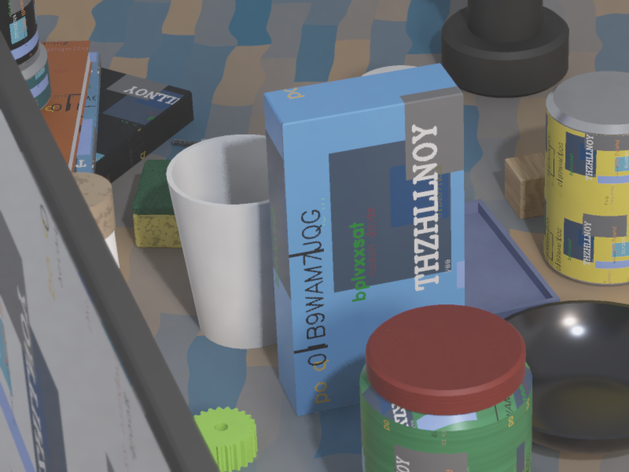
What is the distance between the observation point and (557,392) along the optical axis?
1329 millimetres

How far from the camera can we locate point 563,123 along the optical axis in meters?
1.38

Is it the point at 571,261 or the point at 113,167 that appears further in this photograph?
the point at 113,167

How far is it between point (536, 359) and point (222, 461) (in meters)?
0.19

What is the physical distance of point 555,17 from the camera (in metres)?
1.65

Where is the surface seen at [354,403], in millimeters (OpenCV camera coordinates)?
(23, 93, 1332)

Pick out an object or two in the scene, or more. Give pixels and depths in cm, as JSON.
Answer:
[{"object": "gear", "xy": [229, 436], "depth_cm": 128.3}, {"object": "jar", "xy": [446, 393], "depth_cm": 113.7}]

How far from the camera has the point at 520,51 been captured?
1.61 metres

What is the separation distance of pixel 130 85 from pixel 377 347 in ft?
1.64

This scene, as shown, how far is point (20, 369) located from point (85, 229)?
0.17 m

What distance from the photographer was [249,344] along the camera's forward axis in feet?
4.54

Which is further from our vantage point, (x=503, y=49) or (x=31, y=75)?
(x=503, y=49)

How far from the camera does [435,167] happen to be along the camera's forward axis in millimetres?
1268

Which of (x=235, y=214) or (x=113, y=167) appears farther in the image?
(x=113, y=167)

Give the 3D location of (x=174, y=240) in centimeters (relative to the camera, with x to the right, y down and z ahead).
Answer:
(-8.6, 0.3, 147.6)

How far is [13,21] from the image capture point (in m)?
1.49

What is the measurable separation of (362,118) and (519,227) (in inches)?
10.74

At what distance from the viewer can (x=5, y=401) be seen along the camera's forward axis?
85.7 centimetres
